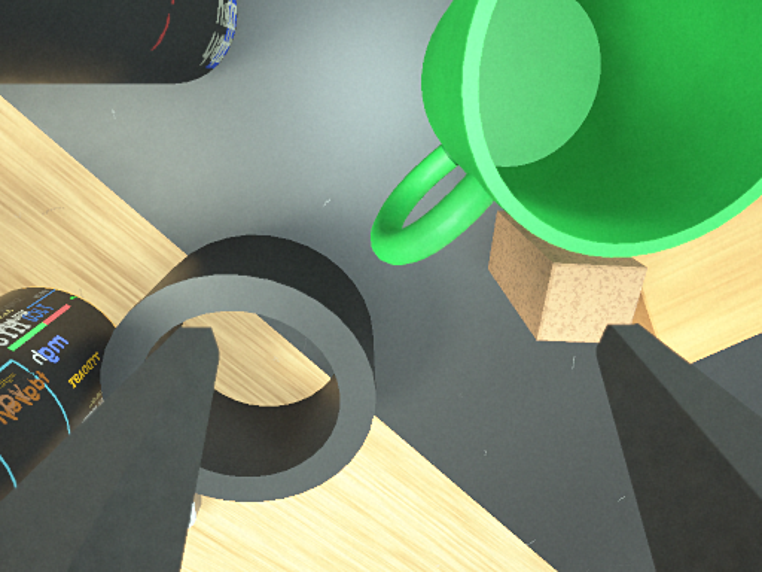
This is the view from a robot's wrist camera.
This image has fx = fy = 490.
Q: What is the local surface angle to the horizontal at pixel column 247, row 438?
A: approx. 90°
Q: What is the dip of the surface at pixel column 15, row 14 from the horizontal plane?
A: approx. 90°
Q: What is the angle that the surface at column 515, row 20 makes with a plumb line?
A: approx. 90°
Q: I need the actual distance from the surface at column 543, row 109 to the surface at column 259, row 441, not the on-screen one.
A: approx. 19 centimeters
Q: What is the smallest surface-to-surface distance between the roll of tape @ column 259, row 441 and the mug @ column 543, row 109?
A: approx. 3 centimeters
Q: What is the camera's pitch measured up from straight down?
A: approx. 23°
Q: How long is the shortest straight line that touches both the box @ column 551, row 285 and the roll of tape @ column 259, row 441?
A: approx. 6 centimeters
